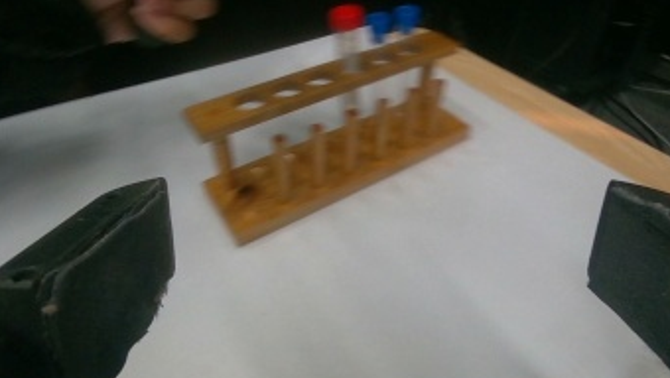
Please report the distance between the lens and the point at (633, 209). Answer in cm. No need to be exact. The distance from the camera to the point at (633, 209) comes out to 8 cm.
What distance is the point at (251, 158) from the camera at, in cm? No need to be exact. In this image, the depth of the point at (251, 158) is roughly 39 cm.
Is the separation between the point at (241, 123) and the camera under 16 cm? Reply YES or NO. NO
